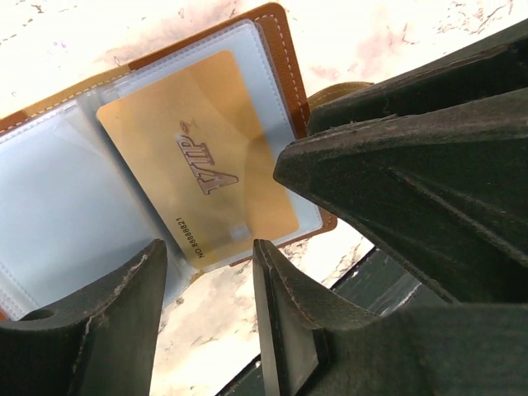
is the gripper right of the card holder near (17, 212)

Yes

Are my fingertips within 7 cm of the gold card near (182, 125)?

Yes

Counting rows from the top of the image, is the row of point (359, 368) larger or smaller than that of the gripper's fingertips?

Larger

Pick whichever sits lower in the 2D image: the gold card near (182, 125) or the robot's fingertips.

The robot's fingertips

